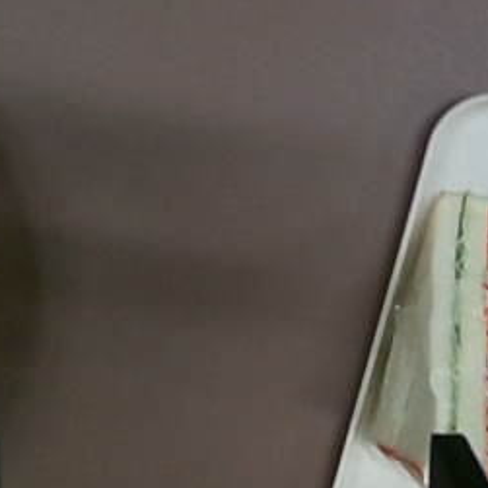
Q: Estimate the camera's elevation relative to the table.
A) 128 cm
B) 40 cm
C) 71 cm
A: B
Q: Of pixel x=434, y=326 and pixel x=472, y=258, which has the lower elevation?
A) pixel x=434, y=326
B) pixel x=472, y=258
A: B
